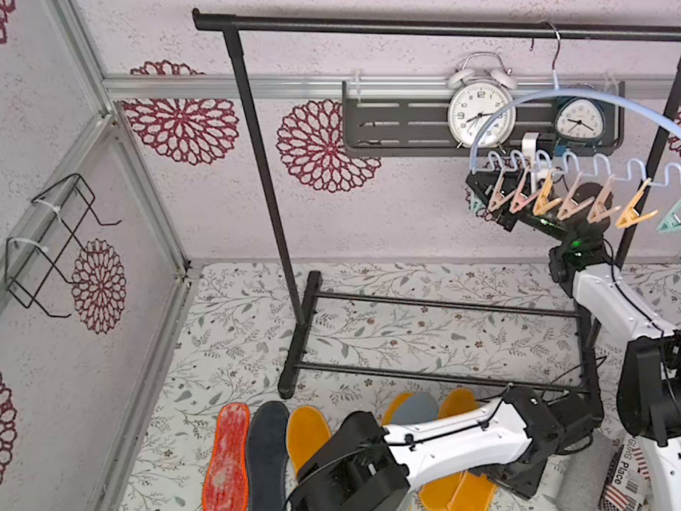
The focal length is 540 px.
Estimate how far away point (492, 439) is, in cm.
59.9
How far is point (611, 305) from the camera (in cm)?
73.7
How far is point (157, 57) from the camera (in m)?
0.919
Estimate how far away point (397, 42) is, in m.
0.903
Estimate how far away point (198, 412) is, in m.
0.996
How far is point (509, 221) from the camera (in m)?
0.847
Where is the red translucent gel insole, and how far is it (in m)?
(226, 481), 0.902 m
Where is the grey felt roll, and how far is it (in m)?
(581, 475), 0.883 m
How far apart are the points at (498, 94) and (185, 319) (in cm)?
76.6
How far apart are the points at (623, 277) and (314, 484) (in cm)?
91.4
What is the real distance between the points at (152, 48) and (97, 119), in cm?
16.2
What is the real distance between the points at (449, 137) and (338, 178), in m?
0.282
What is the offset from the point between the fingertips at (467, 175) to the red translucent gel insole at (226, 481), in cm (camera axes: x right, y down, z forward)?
-39.8, 50.2, 2.9
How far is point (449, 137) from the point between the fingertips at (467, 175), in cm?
11.1
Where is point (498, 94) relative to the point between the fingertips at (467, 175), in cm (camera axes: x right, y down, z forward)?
5.1, -13.4, 0.8
